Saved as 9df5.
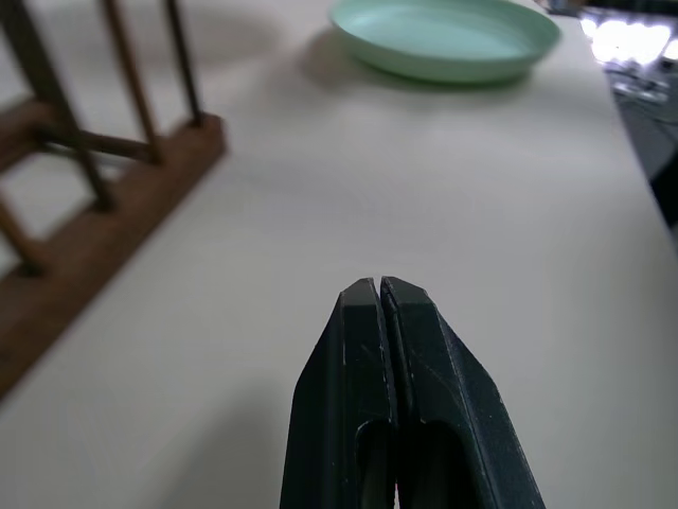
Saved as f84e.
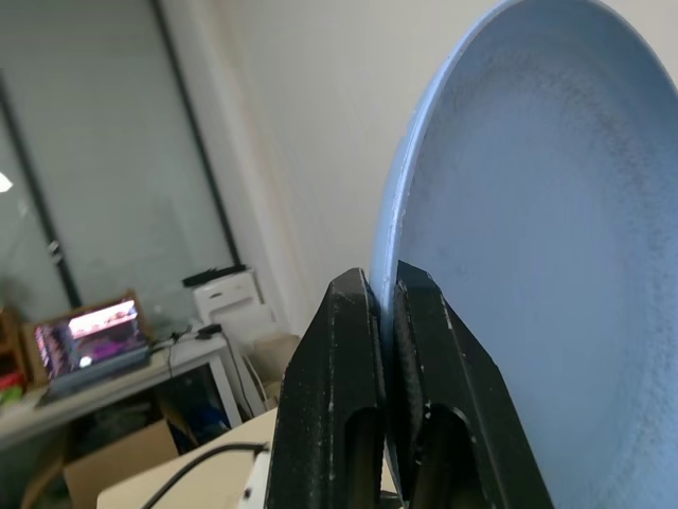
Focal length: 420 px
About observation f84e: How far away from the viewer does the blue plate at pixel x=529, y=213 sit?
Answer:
140 mm
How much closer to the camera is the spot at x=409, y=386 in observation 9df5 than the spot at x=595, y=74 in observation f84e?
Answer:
89 mm
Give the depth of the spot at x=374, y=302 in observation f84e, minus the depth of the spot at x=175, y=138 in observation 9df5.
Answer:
-137 mm
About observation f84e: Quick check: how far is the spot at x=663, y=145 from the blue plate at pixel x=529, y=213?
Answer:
81 mm
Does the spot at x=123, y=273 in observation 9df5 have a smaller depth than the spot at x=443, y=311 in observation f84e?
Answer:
no
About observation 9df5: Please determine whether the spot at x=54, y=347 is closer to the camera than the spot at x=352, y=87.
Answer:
yes
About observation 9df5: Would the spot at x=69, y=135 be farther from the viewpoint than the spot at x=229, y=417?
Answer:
yes
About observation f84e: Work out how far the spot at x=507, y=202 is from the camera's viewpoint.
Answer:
134 mm
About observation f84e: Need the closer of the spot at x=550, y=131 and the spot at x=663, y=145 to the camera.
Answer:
the spot at x=550, y=131
